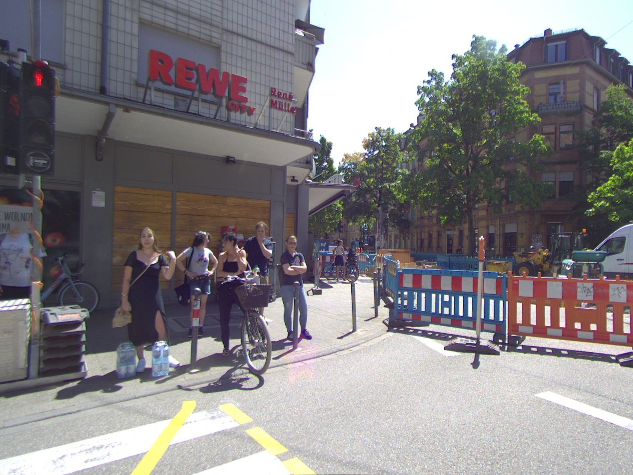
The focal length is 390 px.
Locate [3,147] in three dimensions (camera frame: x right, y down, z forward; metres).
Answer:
(-5.64, -1.56, 7.45)

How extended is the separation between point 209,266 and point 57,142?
275 cm

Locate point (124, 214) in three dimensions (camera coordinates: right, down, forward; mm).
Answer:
(-3984, -456, 8395)

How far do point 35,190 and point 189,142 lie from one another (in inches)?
116

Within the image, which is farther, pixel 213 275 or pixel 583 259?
pixel 583 259

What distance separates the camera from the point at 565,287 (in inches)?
232

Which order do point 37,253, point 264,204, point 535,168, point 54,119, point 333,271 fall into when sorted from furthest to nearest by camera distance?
point 535,168 → point 333,271 → point 264,204 → point 37,253 → point 54,119

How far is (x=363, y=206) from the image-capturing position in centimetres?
5332

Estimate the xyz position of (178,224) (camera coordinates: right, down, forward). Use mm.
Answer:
(-3112, -280, 9079)

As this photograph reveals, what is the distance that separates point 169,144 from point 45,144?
15.2ft

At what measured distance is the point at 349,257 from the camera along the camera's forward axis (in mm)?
15566

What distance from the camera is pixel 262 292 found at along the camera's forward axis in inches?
188

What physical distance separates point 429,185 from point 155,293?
2963 cm

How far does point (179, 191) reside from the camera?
29.9 feet

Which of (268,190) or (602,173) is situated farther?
(602,173)

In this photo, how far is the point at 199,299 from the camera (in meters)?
6.34

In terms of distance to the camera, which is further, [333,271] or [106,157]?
[333,271]

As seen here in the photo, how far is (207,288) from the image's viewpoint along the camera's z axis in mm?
6422

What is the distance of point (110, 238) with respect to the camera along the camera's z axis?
27.2 ft

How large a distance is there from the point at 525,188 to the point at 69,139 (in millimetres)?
26939

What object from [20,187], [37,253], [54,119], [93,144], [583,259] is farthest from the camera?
[583,259]

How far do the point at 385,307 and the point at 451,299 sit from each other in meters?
2.94

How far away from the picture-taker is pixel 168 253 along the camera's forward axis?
4970mm
